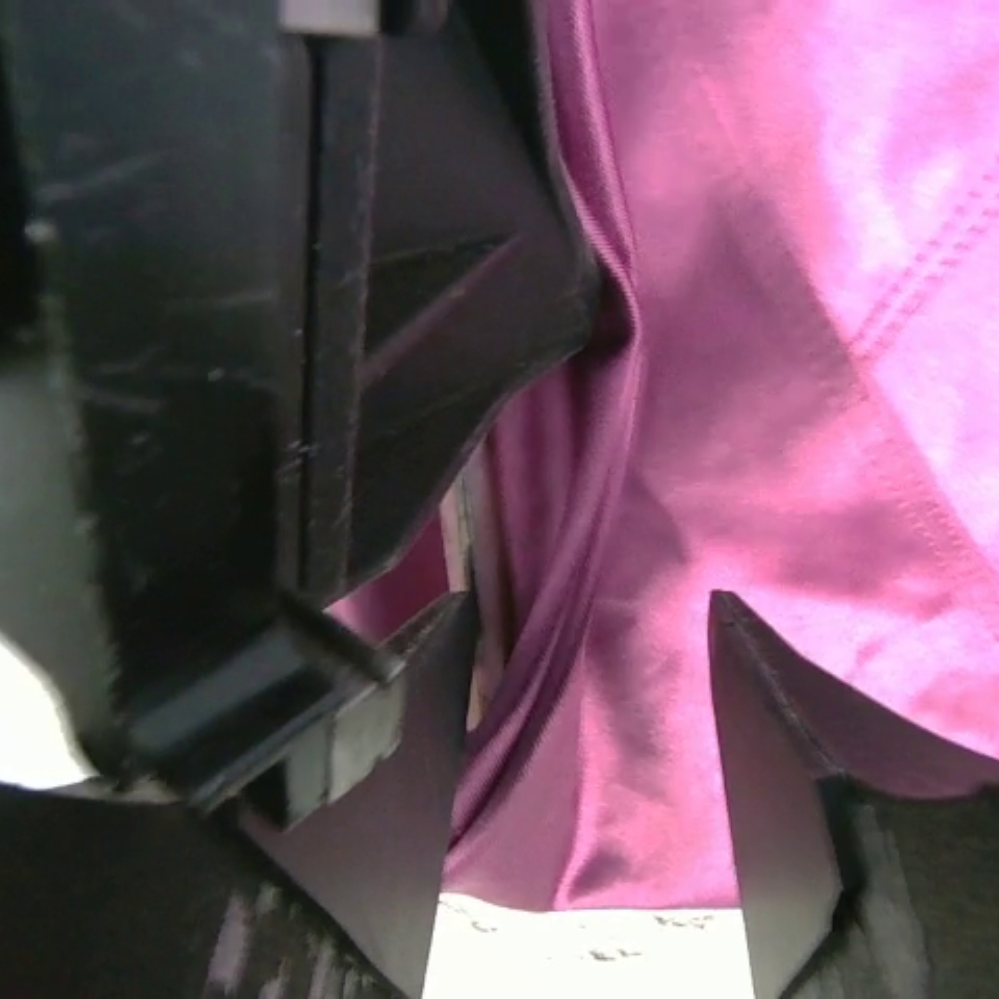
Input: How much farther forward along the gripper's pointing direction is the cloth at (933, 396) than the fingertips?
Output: 3.5 cm
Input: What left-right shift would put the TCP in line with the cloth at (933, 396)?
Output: 6.6 cm right
